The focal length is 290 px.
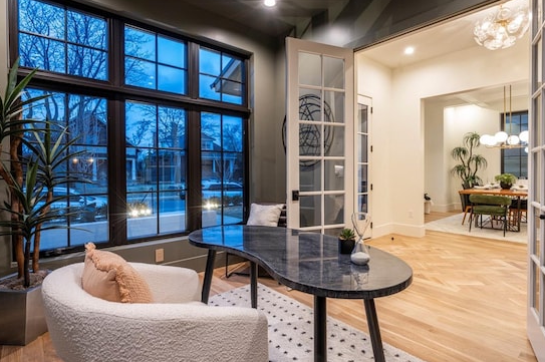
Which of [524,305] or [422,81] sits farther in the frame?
[422,81]

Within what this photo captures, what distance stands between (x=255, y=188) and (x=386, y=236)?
2.66 meters

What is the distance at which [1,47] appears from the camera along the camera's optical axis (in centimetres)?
219

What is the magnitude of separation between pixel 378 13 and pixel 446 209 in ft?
21.6

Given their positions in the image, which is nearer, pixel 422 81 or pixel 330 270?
pixel 330 270

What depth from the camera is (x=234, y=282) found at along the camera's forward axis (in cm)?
302

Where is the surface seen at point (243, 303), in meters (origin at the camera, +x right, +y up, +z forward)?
(-0.25, -1.05, 2.51)

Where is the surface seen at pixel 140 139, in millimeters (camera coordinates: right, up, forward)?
(-1370, 427, 3004)

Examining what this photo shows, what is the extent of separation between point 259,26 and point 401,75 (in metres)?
2.87

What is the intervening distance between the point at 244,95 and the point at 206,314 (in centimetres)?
326

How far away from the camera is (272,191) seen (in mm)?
3939

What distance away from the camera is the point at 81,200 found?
2.68m

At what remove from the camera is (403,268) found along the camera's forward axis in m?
1.20

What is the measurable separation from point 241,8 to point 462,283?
3.77 metres

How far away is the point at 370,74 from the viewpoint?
4.73m

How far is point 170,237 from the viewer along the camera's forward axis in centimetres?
319

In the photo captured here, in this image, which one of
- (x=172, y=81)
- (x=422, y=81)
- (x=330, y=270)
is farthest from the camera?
(x=422, y=81)

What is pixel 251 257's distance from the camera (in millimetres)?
1411

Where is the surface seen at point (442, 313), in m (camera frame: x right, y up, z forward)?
(1.36, -1.06, 2.31)

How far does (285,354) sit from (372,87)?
169 inches

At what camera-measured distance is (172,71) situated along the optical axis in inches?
125

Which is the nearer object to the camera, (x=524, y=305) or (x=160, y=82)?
(x=524, y=305)

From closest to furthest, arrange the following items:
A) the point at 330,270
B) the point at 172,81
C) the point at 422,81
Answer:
the point at 330,270
the point at 172,81
the point at 422,81
